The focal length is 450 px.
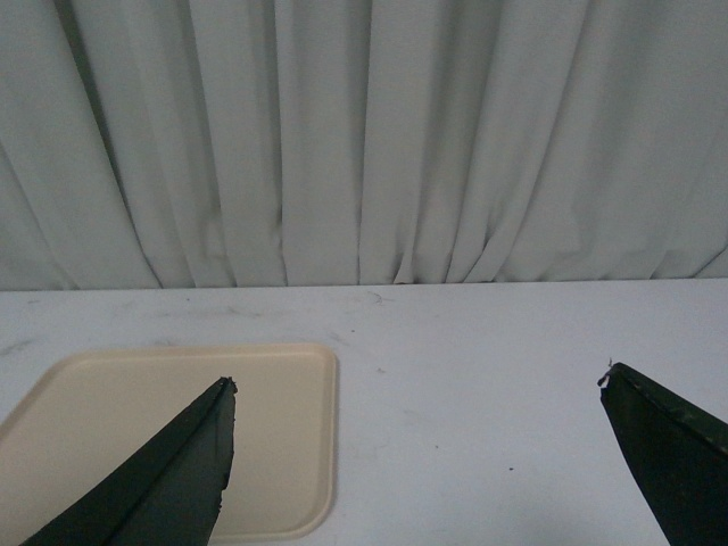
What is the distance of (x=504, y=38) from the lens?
44.1cm

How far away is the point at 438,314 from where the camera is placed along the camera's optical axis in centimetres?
58.2

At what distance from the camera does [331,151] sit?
515mm

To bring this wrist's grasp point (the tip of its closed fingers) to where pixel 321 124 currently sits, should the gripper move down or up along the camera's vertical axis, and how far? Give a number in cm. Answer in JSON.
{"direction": "up", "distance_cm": 19.1}

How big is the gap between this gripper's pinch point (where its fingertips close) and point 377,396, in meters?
0.372

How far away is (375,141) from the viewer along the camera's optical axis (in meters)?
0.497

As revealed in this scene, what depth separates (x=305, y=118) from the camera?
48.9 centimetres

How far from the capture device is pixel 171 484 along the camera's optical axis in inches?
3.04

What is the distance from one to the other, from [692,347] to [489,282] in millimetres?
250

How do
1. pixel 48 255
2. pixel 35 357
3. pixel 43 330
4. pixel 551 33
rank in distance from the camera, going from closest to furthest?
pixel 551 33 → pixel 35 357 → pixel 43 330 → pixel 48 255

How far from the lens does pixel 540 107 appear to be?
478 millimetres

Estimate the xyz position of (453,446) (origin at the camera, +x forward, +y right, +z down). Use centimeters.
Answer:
(40.5, 7.9, 15.1)

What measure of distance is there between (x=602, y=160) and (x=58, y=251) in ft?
2.269

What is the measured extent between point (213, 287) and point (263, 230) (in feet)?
0.430

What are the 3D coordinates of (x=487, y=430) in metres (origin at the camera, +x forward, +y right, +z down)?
(0.420, 0.114, 0.142)

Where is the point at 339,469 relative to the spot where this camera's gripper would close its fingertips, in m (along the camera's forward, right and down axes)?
(0.284, -0.029, 0.140)

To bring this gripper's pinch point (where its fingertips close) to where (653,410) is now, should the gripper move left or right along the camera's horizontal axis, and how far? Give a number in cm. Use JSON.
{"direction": "right", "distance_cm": 4.3}

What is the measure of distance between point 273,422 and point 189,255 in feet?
0.906

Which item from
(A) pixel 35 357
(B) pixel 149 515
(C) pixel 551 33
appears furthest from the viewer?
(A) pixel 35 357

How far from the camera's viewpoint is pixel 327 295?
24.54 inches

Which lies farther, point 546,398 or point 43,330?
point 43,330

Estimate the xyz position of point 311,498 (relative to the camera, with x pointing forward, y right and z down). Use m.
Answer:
(0.360, -0.043, 0.176)

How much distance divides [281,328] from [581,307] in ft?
1.282

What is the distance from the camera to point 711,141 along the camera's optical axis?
0.512 m

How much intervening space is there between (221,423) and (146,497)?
25mm

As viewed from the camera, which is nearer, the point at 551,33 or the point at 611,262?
the point at 551,33

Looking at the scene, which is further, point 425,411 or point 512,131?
point 512,131
